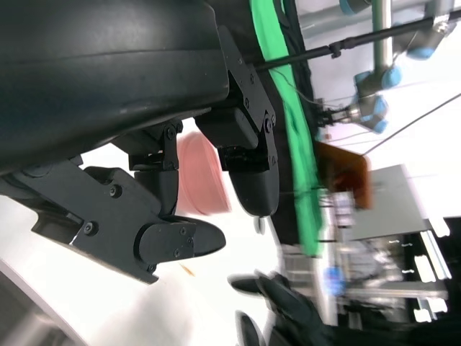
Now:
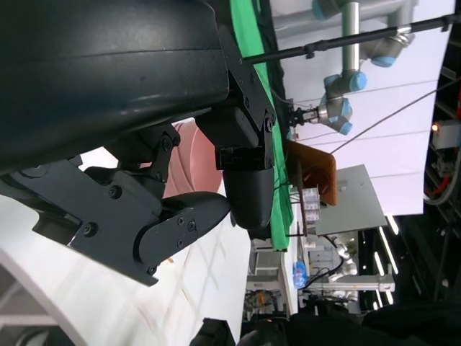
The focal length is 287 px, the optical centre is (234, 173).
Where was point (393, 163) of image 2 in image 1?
[435, 162]
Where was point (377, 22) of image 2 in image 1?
[413, 12]
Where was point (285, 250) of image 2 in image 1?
[314, 256]
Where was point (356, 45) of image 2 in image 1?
[389, 39]
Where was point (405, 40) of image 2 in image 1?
[444, 30]
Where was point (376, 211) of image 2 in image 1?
[416, 214]
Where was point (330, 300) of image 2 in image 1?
[369, 307]
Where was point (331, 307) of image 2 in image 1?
[369, 314]
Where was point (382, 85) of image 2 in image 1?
[419, 79]
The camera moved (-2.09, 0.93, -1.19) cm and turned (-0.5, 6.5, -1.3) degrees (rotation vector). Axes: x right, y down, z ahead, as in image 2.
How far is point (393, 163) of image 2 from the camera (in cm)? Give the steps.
In image 1: (435, 162)
Lens distortion: small
Corrected for the turn = (435, 162) rotated by (0.5, -6.5, 1.3) degrees = (390, 164)
Parallax in x = 390 - 393 = -3 px, too small to triangulate
Depth by eye ≈ 207.7 cm
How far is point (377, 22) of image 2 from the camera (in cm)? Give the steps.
In image 1: (413, 12)
Lens distortion: small
Corrected for the turn = (413, 12) rotated by (0.5, -6.5, 1.3) degrees = (375, 22)
Parallax in x = 375 - 377 = -2 px, too small to triangulate
Depth by eye ≈ 156.8 cm
